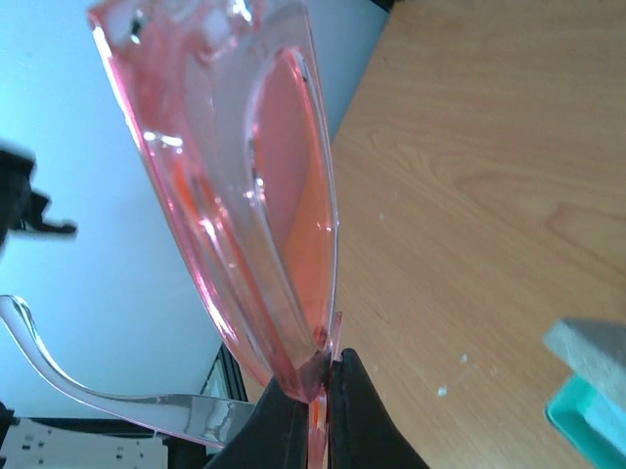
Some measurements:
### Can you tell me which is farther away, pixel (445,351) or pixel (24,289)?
pixel (24,289)

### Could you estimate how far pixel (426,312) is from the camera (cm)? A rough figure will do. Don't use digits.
thirty-eight centimetres

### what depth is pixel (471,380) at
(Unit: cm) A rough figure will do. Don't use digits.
thirty-two centimetres

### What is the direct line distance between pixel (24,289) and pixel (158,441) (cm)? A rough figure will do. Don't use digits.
thirty-eight centimetres

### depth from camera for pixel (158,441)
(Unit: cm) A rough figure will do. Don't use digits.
fifty-four centimetres

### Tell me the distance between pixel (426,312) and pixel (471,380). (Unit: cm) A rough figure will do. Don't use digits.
eight centimetres

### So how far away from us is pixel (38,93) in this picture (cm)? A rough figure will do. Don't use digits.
fifty-six centimetres

